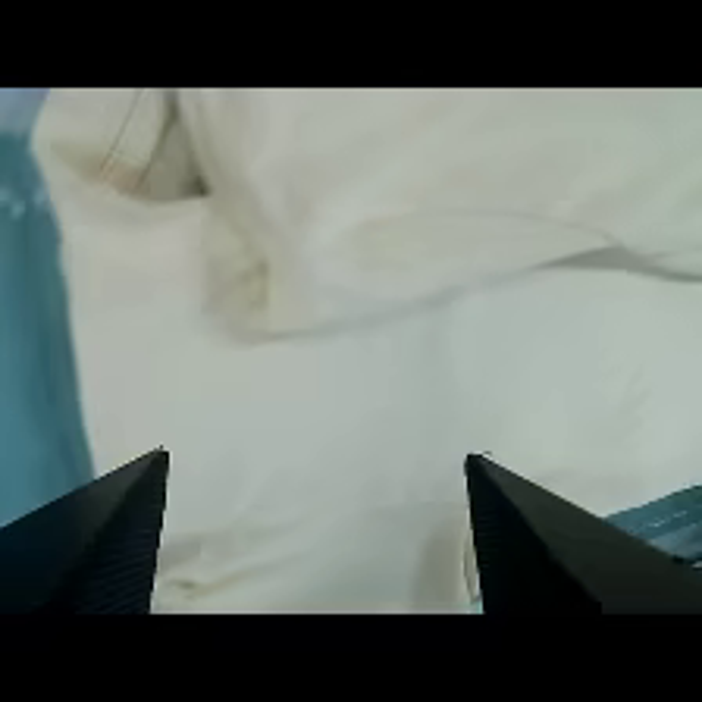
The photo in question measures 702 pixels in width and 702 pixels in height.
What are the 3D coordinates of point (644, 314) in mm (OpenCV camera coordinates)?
(169, -26, 401)

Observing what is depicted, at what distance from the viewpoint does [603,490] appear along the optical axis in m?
0.47

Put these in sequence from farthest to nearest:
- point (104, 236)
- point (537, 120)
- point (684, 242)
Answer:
point (684, 242) → point (537, 120) → point (104, 236)

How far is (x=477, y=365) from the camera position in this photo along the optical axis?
0.34m

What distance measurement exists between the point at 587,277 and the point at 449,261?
94mm

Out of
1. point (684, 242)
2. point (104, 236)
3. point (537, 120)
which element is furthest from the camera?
point (684, 242)

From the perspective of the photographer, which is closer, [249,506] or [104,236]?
[104,236]

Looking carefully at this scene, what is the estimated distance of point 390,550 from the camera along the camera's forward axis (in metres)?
0.37

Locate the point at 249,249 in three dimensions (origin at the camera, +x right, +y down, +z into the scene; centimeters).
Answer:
(-2.5, -3.7, 24.5)

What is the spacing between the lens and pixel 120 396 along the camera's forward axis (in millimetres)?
244

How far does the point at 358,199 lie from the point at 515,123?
73mm

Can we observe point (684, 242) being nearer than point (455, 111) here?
No

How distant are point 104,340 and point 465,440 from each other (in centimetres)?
19.5

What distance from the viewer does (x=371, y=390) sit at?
12.20 inches

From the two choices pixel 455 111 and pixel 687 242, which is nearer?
pixel 455 111

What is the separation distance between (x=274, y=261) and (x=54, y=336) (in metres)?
0.07

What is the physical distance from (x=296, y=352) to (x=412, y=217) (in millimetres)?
66

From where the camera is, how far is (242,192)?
23.3cm

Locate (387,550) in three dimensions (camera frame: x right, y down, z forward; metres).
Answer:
(0.029, 0.092, 0.371)

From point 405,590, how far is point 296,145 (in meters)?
0.25

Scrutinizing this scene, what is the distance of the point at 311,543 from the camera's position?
335mm

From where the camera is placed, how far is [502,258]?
317mm

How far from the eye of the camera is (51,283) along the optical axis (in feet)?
0.70
